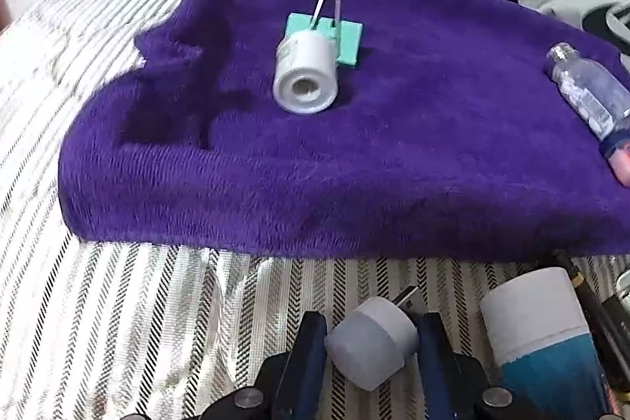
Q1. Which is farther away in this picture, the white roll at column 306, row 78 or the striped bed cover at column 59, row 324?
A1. The white roll.

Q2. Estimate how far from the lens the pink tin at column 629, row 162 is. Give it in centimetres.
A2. About 20.7 centimetres.

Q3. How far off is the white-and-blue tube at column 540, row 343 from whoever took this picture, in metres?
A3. About 0.108 metres.

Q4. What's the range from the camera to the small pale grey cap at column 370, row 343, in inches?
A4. About 4.2 inches.

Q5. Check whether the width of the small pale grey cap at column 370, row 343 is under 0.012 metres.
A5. No.

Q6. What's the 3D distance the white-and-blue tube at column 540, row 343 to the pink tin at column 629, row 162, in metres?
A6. About 0.169 metres.

